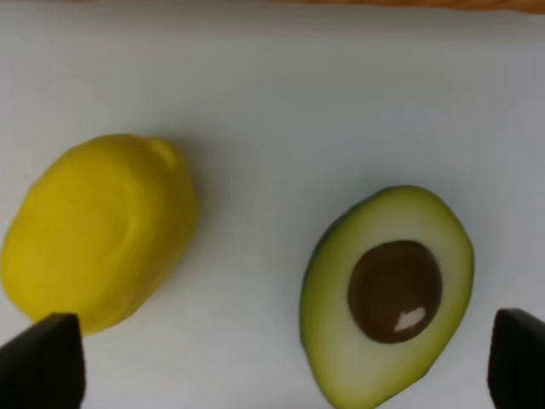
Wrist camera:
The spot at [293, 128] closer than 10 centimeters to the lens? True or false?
false
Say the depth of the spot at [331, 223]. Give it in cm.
Somewhere near 23.5 centimeters.
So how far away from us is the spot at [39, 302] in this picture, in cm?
Roughly 18.4 centimeters.
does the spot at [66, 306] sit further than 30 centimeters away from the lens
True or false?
false
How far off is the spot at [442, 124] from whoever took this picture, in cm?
Somewhere near 23.4 centimeters.
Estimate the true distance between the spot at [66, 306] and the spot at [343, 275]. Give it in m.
Approximately 0.102 meters.
